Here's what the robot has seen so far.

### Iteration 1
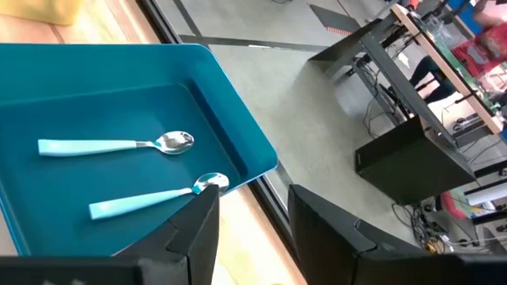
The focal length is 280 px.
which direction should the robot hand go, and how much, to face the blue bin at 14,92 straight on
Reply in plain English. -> The lateral and vertical move bringing the gripper in line with the blue bin at 14,92 is 0.212 metres to the left and 0.017 metres up.

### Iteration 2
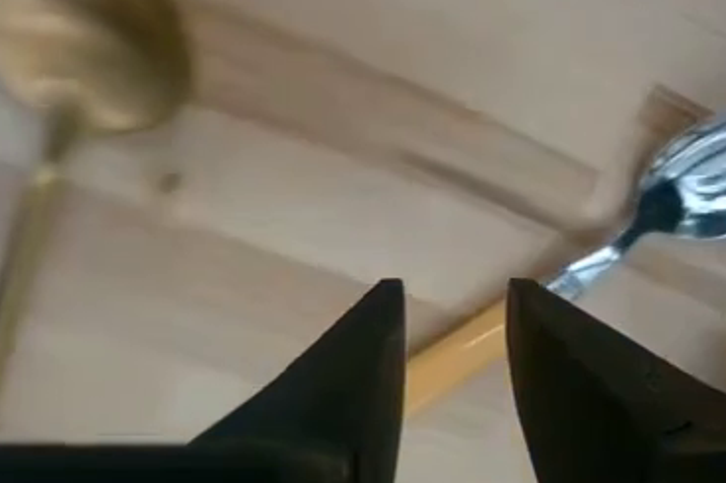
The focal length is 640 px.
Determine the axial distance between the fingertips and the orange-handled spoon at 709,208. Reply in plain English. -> In the pointing direction, the distance still to close between the jaws and the orange-handled spoon at 709,208 is 0.074 metres.

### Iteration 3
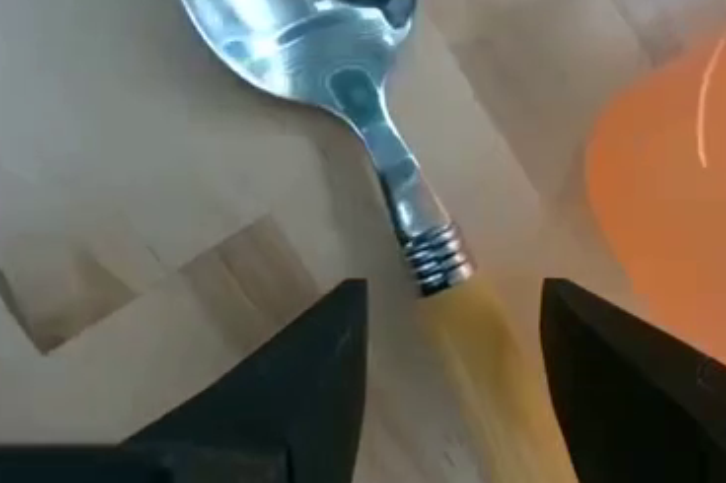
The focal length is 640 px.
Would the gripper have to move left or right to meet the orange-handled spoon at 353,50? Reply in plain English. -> From the hand's current position, the orange-handled spoon at 353,50 is to the left.

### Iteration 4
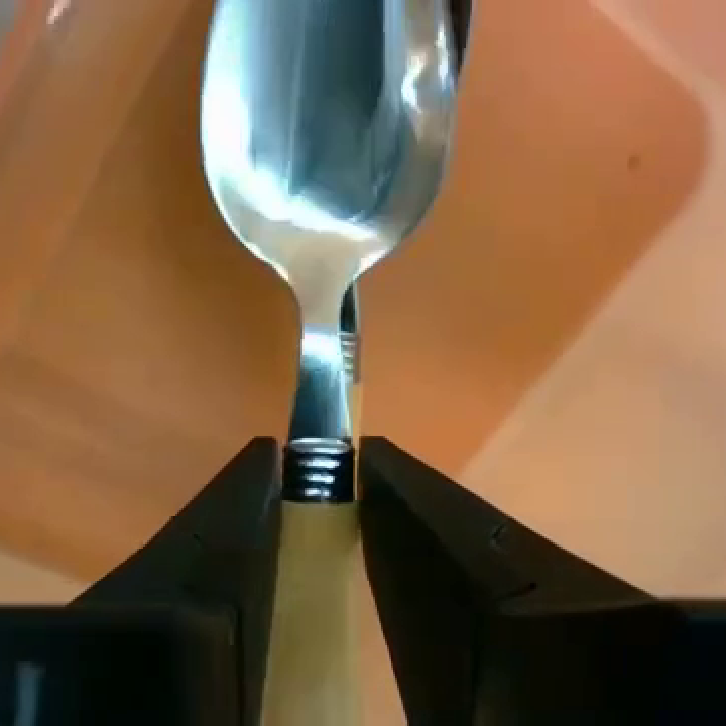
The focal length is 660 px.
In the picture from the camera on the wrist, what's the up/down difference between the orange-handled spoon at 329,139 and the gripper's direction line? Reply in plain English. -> The TCP, moving up or down in the tool frame to center on the orange-handled spoon at 329,139, needs to go 0.051 metres up.
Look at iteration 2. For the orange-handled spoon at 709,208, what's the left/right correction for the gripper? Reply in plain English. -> Measured sideways from the fingers, the position of the orange-handled spoon at 709,208 is 0.074 metres to the right.
